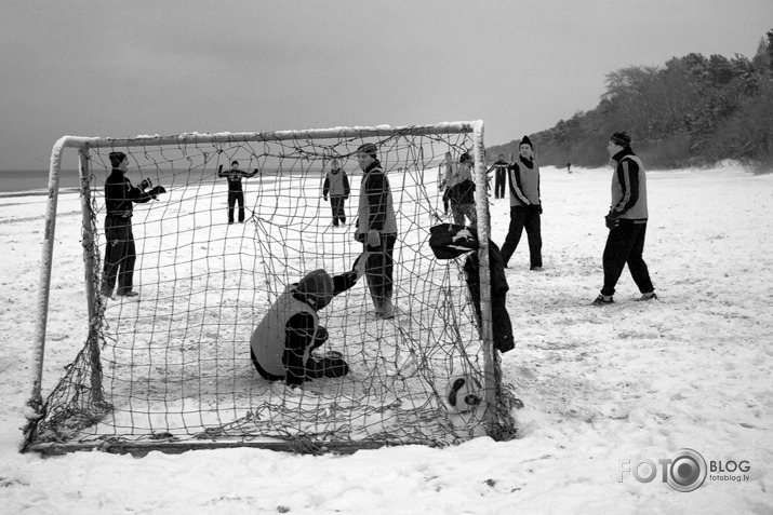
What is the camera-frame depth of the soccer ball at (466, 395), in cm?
393.9
